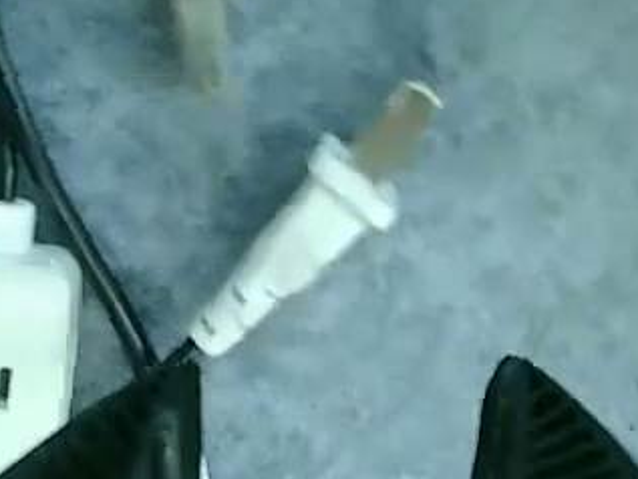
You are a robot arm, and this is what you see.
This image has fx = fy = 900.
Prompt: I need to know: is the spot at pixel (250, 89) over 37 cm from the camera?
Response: No.

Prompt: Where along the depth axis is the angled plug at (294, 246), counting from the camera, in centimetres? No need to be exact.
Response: 15 cm.

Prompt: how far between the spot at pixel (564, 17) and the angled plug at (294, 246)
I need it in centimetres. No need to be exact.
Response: 6 cm.

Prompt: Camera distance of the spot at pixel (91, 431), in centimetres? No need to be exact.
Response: 11 cm.

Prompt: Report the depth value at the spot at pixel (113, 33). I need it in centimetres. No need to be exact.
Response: 15 cm.

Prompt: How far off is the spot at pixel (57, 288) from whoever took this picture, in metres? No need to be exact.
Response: 0.14 m.

